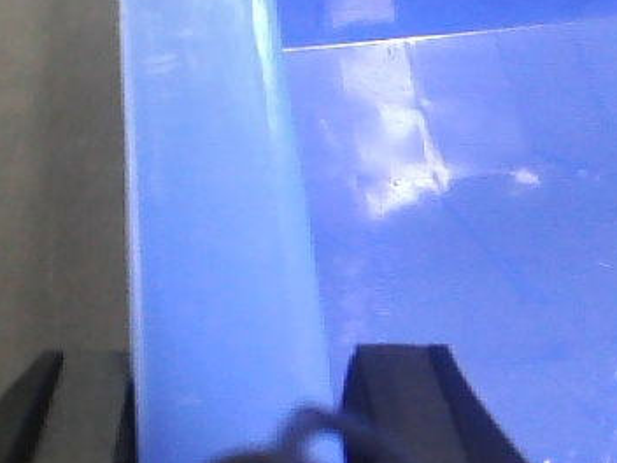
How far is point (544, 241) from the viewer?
30.3cm

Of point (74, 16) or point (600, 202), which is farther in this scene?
point (74, 16)

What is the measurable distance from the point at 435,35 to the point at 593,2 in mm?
58

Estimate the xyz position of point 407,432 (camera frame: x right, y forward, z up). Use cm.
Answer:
(1.0, 9.4, -2.1)

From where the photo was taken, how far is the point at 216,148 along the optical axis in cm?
11.4

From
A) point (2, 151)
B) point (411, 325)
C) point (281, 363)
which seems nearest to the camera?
point (281, 363)

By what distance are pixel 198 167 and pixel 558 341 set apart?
0.671 feet

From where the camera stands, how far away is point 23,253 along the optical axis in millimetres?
466

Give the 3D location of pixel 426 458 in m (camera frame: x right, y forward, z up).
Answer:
(0.011, 0.090, -0.022)

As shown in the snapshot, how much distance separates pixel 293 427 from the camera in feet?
0.327

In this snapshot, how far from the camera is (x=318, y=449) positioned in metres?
0.101

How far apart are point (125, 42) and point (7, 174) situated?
0.399 m

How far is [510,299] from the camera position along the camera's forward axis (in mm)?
294

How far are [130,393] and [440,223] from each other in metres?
0.214

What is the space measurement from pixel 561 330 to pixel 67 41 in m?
0.358

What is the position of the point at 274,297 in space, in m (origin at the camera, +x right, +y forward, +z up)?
(-0.004, 0.105, -0.008)

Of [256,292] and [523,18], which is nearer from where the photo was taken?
[256,292]

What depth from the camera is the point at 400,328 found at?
284mm

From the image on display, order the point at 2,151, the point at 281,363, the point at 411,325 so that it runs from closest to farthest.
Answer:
the point at 281,363 → the point at 411,325 → the point at 2,151

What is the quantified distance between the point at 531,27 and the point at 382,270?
0.117 m

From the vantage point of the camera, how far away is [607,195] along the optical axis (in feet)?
1.023

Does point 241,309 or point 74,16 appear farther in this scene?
point 74,16

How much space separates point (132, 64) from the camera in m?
0.119
